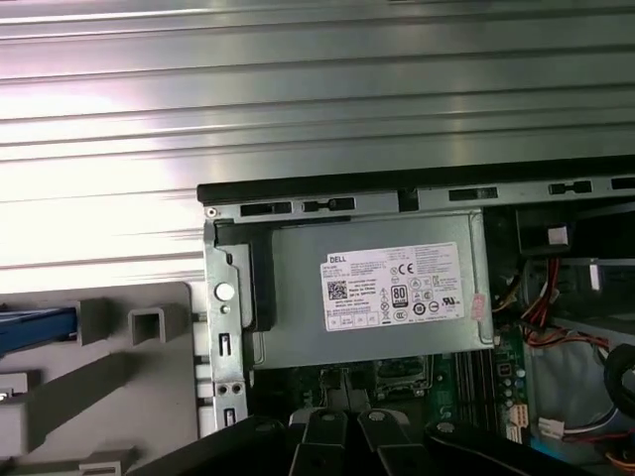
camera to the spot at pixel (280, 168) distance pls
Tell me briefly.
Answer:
377 mm from the camera.
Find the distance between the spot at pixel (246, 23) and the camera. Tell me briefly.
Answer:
That's 383 mm.
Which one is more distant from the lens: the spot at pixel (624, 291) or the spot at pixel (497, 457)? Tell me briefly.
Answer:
Probably the spot at pixel (624, 291).
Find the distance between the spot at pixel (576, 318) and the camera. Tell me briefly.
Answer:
It's roughly 323 mm from the lens.
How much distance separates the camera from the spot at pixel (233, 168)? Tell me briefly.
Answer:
About 376 mm.
